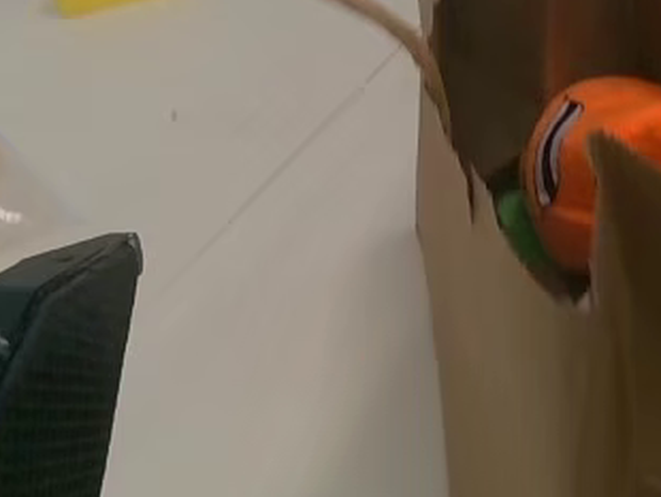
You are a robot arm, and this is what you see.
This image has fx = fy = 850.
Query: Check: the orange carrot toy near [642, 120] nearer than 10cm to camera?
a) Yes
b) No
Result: b) No
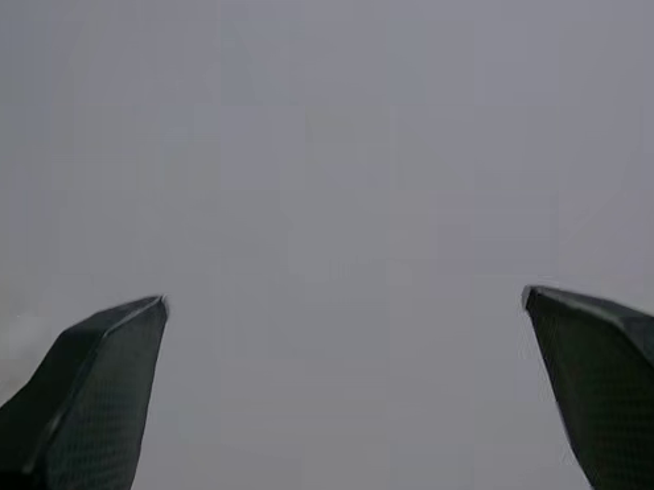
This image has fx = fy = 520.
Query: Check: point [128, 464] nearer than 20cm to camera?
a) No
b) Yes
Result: b) Yes
